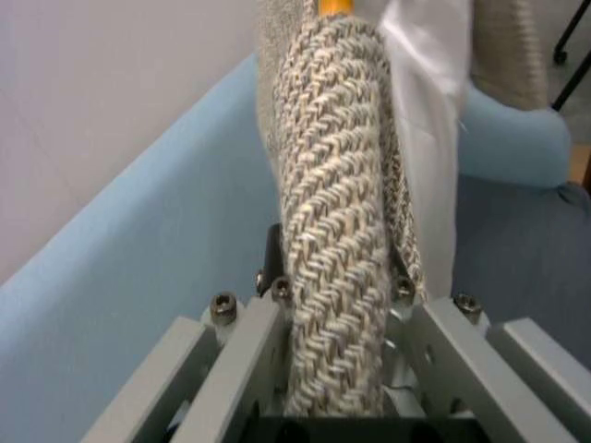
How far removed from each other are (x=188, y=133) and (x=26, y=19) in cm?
28.1

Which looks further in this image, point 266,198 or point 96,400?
point 266,198

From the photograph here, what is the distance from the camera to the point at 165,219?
56.3 centimetres

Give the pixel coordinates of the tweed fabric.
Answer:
[334, 231]

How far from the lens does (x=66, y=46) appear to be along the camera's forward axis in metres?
0.531

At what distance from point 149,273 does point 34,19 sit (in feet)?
1.209

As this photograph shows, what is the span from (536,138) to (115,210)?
83.8cm

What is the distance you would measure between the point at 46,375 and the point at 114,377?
0.094 metres

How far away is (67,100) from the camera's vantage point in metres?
0.544

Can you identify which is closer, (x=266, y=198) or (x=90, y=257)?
(x=90, y=257)

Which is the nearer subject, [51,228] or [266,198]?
[51,228]

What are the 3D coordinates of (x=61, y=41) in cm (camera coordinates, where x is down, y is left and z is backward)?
(-24.6, 41.2, -52.6)

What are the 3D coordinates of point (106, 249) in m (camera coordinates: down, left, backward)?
(0.030, 0.313, -0.499)

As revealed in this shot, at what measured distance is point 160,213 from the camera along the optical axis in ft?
1.826

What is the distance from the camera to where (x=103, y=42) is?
1.893 ft

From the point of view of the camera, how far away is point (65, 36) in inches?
20.81

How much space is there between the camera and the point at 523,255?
572mm

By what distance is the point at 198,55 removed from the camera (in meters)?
0.741
